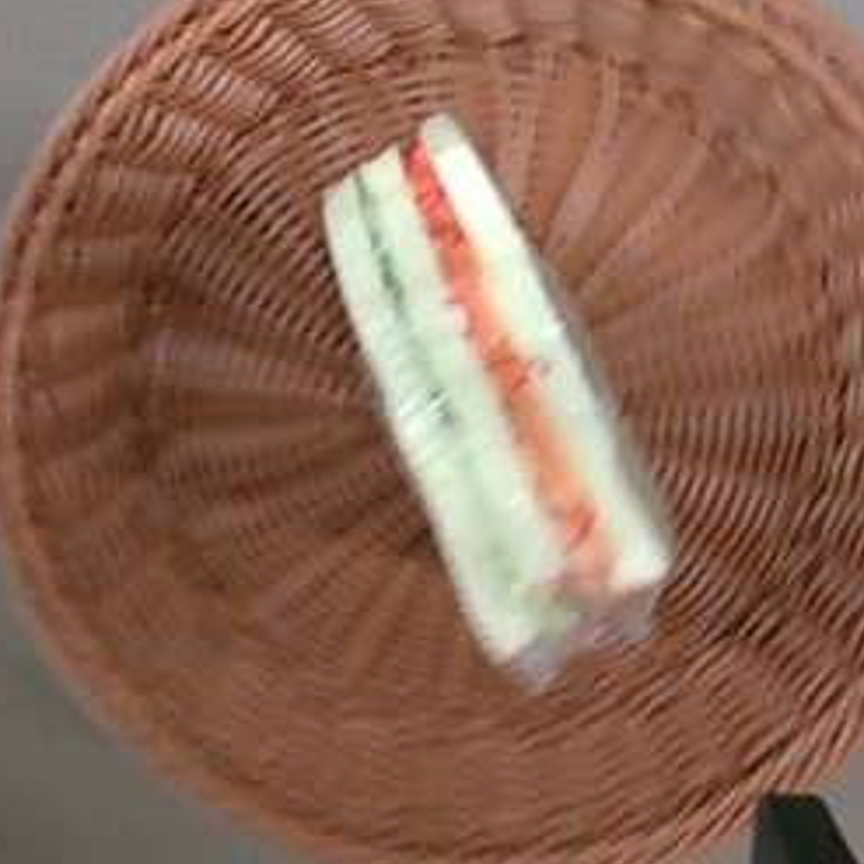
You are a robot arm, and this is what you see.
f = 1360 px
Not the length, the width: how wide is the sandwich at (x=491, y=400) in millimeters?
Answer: 52 millimeters.
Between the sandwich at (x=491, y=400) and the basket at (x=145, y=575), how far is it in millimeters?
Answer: 148 millimeters.
